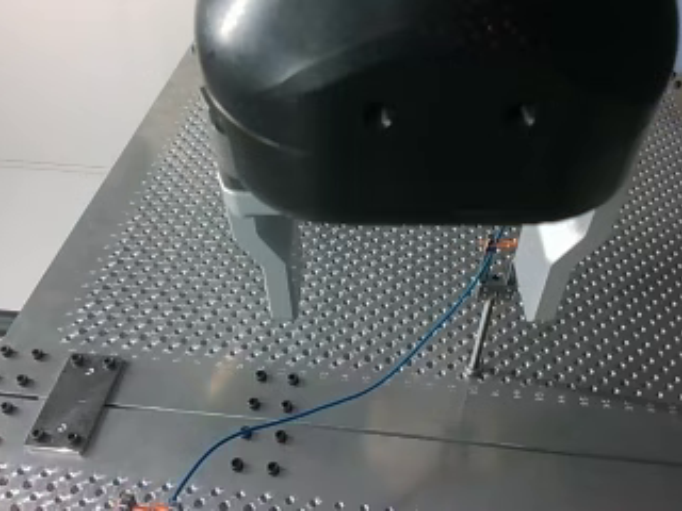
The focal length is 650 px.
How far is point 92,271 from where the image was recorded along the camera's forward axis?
0.703m

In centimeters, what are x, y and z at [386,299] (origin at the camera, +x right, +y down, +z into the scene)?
(4.8, 4.6, 67.5)

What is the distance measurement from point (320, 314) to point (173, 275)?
167 mm

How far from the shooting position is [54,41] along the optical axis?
5.551 ft

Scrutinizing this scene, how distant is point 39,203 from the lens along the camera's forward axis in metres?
1.870

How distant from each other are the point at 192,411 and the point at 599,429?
1.179ft

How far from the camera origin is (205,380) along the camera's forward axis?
0.600 metres

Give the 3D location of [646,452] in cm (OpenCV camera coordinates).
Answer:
(26.2, 16.9, 54.4)

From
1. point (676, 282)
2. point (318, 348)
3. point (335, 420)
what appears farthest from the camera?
point (676, 282)

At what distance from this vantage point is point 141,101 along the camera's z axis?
1.781 m

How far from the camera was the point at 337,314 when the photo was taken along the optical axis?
660mm

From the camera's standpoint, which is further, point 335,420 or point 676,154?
point 676,154

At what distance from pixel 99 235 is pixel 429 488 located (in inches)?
18.26

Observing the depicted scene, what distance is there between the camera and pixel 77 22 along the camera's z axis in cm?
164.5

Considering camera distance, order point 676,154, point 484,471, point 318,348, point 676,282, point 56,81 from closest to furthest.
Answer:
point 484,471, point 318,348, point 676,282, point 676,154, point 56,81

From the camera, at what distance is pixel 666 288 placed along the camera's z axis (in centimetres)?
68.7

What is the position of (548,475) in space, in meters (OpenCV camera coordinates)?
(0.172, 0.183, 0.528)

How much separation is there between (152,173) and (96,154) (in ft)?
3.955

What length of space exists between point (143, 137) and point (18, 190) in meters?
1.212

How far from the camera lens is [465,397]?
58.5cm

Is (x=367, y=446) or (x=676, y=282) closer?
(x=367, y=446)

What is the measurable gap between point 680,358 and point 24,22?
5.499ft

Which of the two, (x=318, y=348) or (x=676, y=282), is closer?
(x=318, y=348)
